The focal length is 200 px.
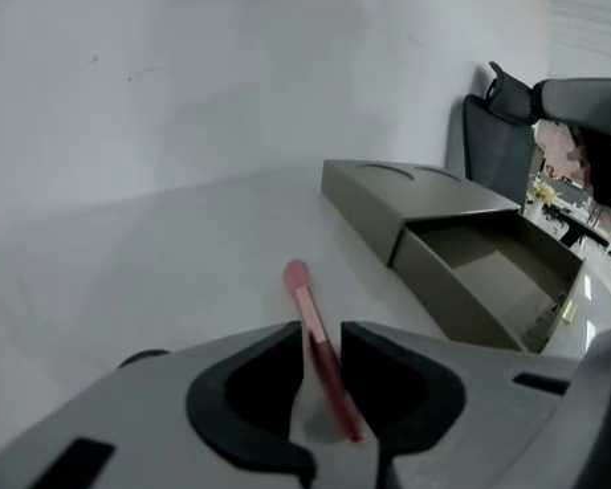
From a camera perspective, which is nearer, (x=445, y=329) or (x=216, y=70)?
(x=445, y=329)

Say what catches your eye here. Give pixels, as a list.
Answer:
- stick (313, 327)

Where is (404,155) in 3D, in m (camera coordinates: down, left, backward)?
(-0.229, -0.256, -0.446)

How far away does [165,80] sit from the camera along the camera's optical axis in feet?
0.639

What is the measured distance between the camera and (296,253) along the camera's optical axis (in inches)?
7.11

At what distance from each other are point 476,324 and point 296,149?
0.347 m

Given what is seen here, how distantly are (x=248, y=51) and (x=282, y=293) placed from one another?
1.087 ft

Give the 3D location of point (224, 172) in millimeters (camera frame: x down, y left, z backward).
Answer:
(-116, 135, -307)

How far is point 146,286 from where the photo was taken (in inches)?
5.55

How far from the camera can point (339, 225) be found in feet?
0.724

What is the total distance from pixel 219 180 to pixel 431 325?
34.1 centimetres

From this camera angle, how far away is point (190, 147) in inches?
10.35

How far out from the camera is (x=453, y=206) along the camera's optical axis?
16.6 cm

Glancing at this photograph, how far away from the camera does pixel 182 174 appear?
279 mm

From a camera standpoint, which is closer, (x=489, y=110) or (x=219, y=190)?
(x=219, y=190)

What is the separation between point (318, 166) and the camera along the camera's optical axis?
368 mm

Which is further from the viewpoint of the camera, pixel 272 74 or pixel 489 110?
pixel 489 110

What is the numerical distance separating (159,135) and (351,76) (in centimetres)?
33.9
